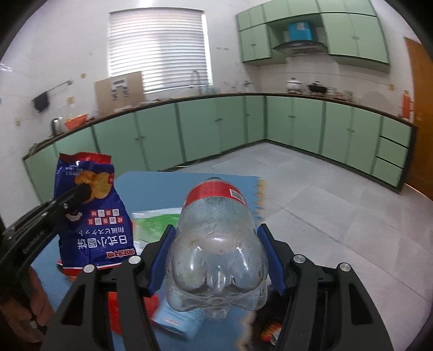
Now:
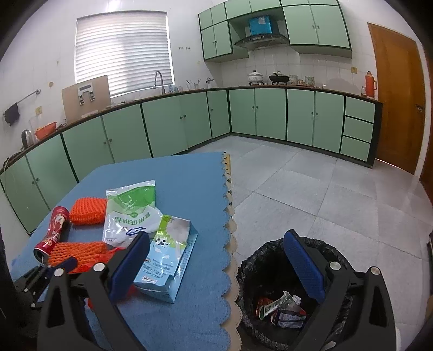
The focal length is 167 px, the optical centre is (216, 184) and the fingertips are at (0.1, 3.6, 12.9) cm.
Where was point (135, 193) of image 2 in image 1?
[164, 220]
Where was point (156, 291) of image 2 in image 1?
[176, 332]
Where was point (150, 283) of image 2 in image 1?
[173, 327]
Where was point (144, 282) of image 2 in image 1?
[168, 325]
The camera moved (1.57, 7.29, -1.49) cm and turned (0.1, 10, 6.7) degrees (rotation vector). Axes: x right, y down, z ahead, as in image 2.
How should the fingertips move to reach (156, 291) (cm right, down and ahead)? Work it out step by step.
Match in image 1: (176, 332)
Lens distortion: too large to triangulate
Estimated depth ≈ 14.3 cm
Right of the camera ≈ -6.5 cm
Down from the camera ≈ 11.5 cm
From the fingertips = (right, down, depth) − fingertips = (-6.5, 11.5, 14.3) − (0.1, 3.6, 12.9) = (-6.6, 7.9, 1.4) cm
Would closing now pinch that exact spot? no
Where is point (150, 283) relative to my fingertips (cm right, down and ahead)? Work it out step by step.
Match in image 1: (173, 327)
Lens distortion: too large to triangulate
Estimated depth ≈ 14.3 cm
Right of the camera ≈ -7.0 cm
Down from the camera ≈ 10.6 cm
From the fingertips = (right, down, depth) − fingertips = (-7.0, 10.6, 14.3) − (0.1, 3.6, 12.9) = (-7.1, 7.0, 1.4) cm
Would closing now pinch that exact spot? no
